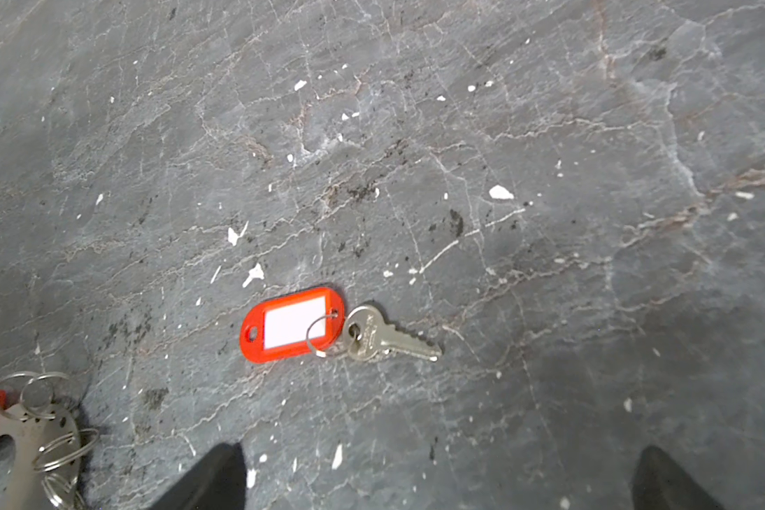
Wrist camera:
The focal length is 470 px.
- Are the robot's fingers to the right of the small metal key? Return a boolean.
- true
- To withdraw sideways from the white label, should the gripper move to the left or to the right?
- right
